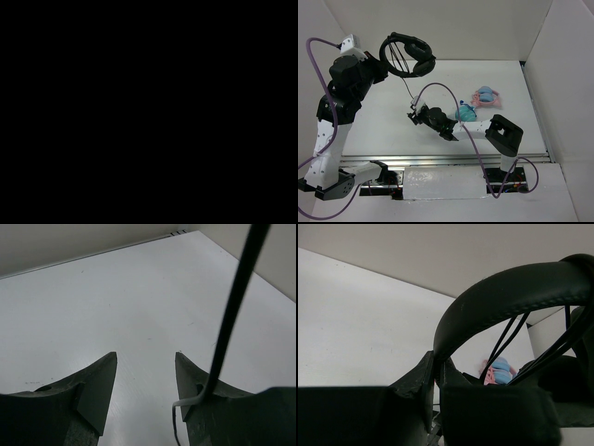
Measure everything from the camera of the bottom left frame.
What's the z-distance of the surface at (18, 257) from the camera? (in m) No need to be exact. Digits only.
0.43
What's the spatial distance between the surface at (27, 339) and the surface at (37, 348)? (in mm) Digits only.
27
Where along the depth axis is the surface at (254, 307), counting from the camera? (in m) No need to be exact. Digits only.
0.47
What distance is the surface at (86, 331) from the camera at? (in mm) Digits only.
350
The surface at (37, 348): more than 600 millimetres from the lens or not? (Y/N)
N
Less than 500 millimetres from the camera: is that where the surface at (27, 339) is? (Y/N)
Y
